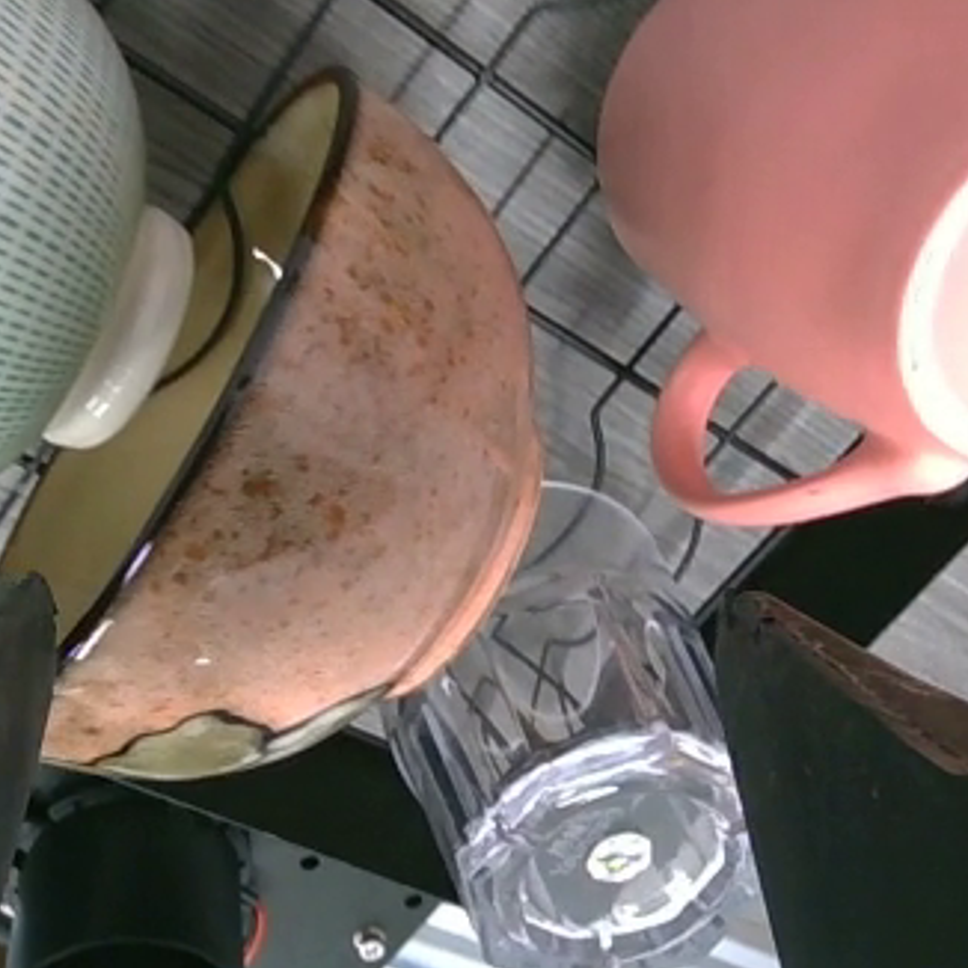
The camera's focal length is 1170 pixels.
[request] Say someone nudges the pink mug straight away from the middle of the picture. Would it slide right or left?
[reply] right
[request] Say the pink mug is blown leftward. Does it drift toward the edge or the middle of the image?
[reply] the middle
